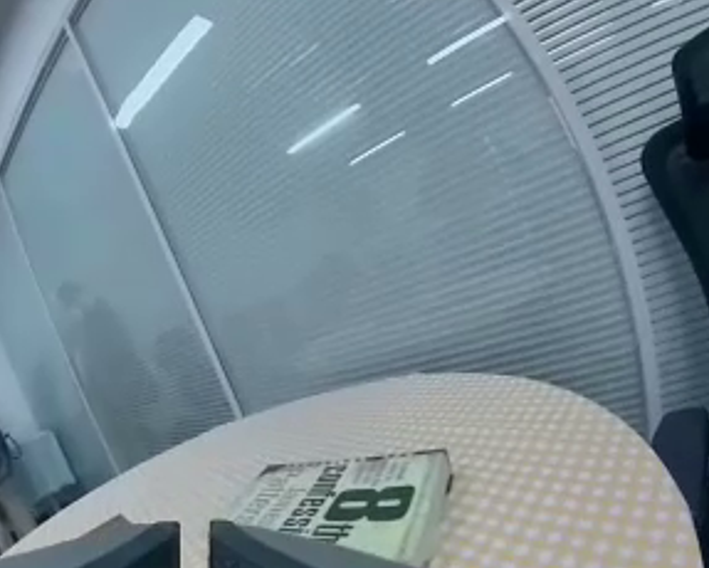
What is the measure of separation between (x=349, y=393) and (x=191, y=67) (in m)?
0.988

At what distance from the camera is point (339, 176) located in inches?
35.55

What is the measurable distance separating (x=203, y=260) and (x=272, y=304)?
272 millimetres

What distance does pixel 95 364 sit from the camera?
56.56 inches

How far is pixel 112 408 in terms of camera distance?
1.455 metres

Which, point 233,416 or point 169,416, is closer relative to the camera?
point 233,416

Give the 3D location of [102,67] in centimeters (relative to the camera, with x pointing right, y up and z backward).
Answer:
(-81.5, 83.5, -107.1)

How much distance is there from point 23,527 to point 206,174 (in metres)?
2.263

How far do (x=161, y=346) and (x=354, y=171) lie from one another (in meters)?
0.916

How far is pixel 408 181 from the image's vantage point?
85.5cm

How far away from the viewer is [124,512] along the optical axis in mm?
498

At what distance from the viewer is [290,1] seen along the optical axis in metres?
0.840

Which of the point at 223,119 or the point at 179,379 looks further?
the point at 179,379

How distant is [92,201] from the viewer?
1213mm

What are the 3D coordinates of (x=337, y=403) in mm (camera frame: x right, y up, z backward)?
(-27, -250, -786)

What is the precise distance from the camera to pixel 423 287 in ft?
2.909

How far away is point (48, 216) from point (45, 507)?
6.452 ft

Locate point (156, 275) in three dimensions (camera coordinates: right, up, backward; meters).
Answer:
(-0.664, 0.046, -1.168)

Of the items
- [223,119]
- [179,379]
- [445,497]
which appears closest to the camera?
[445,497]

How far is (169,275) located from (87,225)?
510 mm

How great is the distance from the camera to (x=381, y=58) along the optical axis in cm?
81.5

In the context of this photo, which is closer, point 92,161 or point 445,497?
point 445,497

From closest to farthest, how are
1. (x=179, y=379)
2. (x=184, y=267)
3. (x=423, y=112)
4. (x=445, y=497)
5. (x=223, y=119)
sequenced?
1. (x=445, y=497)
2. (x=423, y=112)
3. (x=223, y=119)
4. (x=184, y=267)
5. (x=179, y=379)
